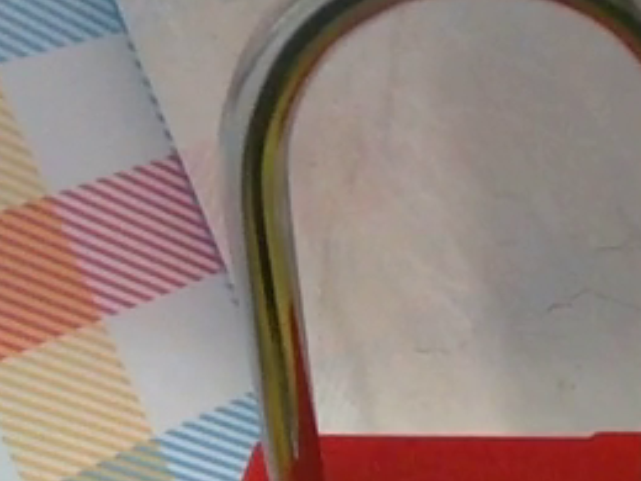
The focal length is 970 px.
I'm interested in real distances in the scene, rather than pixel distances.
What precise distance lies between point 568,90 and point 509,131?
3.7cm

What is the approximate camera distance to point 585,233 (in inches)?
11.64

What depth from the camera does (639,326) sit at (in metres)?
0.288

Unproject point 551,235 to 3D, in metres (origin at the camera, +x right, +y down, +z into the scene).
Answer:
(0.076, -0.002, 0.313)

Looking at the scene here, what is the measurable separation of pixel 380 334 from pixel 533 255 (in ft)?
0.496

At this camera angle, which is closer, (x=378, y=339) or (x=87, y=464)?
(x=378, y=339)

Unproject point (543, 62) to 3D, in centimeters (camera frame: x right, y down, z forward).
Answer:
(6.7, -5.2, 28.7)

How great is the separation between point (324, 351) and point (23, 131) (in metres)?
0.263

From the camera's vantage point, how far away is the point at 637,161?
0.866ft

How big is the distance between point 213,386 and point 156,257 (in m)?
0.097

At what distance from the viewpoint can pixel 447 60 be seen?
0.332 m

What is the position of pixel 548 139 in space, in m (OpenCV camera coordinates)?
(0.071, -0.031, 0.297)

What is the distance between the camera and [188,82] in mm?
572

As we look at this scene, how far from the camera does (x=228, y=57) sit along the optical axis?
0.509 m

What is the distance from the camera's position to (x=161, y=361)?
68.4cm

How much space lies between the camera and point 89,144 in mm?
681

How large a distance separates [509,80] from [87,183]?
0.429 meters

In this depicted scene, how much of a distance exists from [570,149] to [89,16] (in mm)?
475

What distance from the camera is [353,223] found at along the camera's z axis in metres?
0.446
